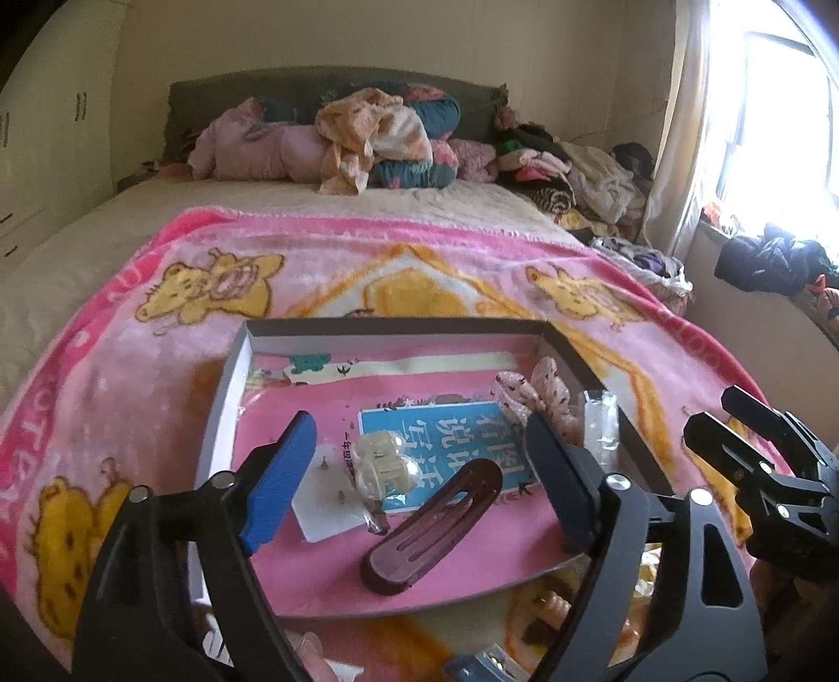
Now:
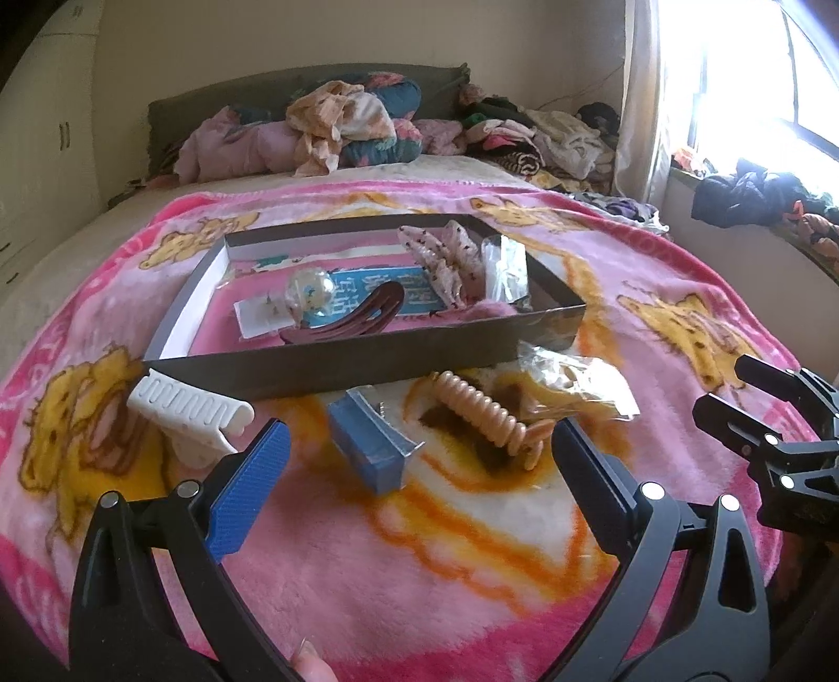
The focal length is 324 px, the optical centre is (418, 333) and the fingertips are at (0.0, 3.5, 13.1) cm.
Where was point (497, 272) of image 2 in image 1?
[595, 442]
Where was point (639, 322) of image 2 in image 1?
[699, 476]
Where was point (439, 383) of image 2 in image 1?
[545, 608]
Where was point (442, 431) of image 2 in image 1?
[540, 645]
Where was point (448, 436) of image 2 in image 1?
[544, 648]
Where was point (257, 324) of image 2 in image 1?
[320, 515]
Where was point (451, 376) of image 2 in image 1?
[556, 600]
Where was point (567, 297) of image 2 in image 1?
[649, 466]
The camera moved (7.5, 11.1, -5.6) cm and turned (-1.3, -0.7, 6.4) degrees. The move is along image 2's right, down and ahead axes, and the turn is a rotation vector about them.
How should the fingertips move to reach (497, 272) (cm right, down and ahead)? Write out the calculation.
Match in image 1: (595, 442)
Lens distortion: too large to triangulate
Estimated depth ≈ 25.9 cm
Right of the camera ≈ 6.5 cm
Down from the camera ≈ -5.1 cm
Offset = (right, down, depth) − fingertips = (6.5, -5.1, 25.9) − (0.0, 3.5, 13.1) = (6.5, -8.6, 12.8) cm
If I closed now, would that point be between the fingertips? no
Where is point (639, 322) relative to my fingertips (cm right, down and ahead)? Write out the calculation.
Match in image 1: (699, 476)
Lens distortion: too large to triangulate
Estimated depth ≈ 25.5 cm
Right of the camera ≈ 21.0 cm
Down from the camera ≈ -1.1 cm
Offset = (right, down, depth) − fingertips = (21.0, -1.1, 25.5) − (0.0, 3.5, 13.1) = (21.0, -4.6, 12.4) cm
If I closed now, would that point be between the fingertips? no
